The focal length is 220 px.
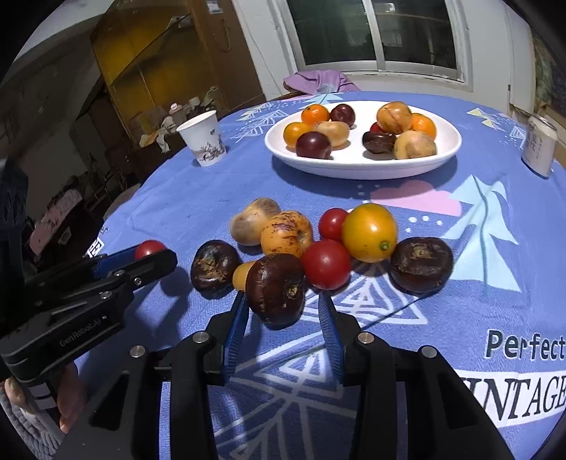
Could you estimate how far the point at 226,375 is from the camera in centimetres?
6.4

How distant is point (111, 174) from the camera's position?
1.463 metres

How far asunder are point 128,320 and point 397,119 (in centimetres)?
33.7

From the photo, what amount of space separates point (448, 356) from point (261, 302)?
115 mm

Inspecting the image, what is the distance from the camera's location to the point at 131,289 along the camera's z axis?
0.345ft

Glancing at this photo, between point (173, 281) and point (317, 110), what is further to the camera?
point (317, 110)

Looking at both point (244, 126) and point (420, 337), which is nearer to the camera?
point (420, 337)

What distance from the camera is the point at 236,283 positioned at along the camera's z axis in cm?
14.1

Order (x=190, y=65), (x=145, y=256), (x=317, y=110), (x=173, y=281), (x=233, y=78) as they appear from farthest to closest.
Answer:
(x=190, y=65)
(x=233, y=78)
(x=317, y=110)
(x=173, y=281)
(x=145, y=256)

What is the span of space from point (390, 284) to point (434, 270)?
3.3cm

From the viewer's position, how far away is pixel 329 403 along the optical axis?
91mm

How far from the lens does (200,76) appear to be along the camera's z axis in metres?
1.175

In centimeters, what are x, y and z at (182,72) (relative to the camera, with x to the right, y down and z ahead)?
(-78.5, -130.6, 116.1)

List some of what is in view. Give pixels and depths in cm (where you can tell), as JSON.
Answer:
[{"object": "paper cup", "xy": [205, 141], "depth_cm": 31.1}, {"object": "small yellow fruit", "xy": [242, 274]}, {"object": "white dish", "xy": [449, 149]}, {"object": "dark purple fruit", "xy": [276, 288], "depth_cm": 11.4}, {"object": "can", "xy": [539, 145]}]

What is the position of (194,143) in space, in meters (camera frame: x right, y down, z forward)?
(-0.147, -0.162, 0.310)

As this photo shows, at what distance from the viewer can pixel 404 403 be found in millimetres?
79

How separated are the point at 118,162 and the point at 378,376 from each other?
2133 millimetres

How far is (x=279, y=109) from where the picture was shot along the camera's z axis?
0.494 m
